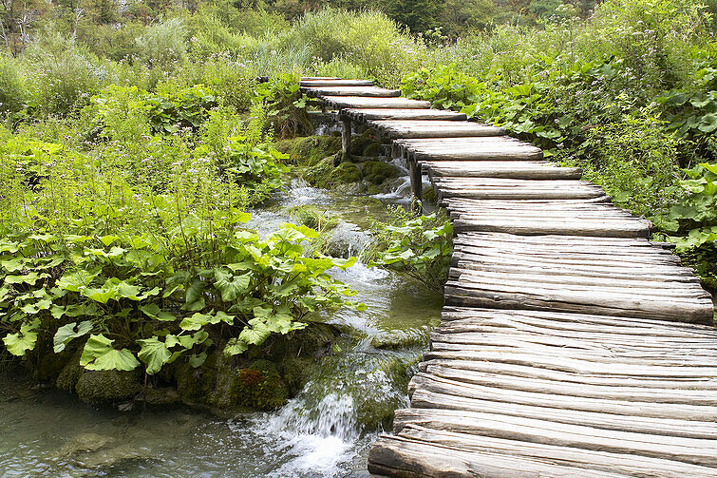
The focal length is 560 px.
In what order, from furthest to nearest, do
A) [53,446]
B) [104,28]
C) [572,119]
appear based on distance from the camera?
1. [104,28]
2. [572,119]
3. [53,446]

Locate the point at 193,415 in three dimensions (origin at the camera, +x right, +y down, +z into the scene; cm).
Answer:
(-117, 125, 385)

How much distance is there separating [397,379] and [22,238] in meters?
3.15

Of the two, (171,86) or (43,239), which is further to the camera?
(171,86)

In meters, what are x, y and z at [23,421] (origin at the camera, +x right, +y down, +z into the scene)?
(-2.33, 1.27, 3.74)

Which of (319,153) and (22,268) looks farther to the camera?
(319,153)

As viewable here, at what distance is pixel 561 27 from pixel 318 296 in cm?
646

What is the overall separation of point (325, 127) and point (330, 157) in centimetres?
152

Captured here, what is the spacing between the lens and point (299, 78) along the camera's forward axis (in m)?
10.0

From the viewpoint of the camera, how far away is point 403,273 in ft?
18.4

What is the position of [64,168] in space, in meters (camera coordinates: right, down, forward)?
(-2.60, -0.61, 4.91)

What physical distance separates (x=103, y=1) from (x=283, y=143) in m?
19.0

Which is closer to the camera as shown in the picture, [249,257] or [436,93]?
[249,257]

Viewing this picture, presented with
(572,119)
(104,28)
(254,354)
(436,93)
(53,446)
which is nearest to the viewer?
(53,446)

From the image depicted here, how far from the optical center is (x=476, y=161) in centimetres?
562

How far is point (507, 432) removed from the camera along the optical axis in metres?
2.22

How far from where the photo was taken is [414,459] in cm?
208

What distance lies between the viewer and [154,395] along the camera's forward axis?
13.1ft

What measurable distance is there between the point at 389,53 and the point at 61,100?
19.1 feet

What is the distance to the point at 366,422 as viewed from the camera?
3.72 metres

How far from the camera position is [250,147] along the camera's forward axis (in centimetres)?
754

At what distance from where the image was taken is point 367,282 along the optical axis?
5.50 m

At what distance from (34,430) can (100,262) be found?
124 centimetres
